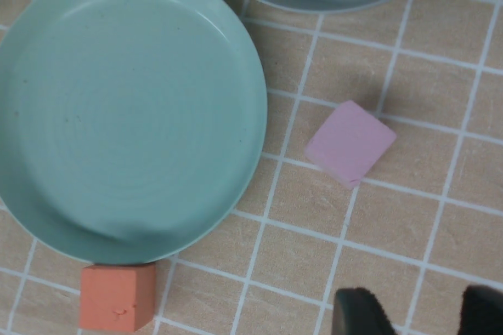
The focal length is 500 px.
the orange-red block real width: 0.05 m
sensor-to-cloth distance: 0.29 m
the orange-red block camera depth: 0.29 m
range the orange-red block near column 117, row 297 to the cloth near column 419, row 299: 0.18 m
